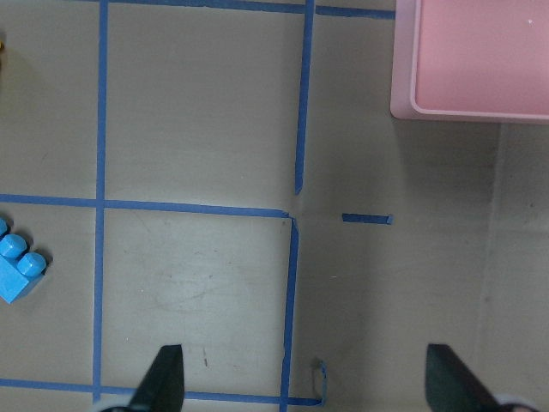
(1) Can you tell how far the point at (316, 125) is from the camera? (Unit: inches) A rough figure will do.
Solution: 19 inches
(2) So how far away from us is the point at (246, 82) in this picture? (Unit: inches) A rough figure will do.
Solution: 19 inches
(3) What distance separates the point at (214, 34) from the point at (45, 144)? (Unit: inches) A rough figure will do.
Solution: 10 inches
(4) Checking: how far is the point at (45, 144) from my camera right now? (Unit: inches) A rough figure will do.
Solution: 19 inches
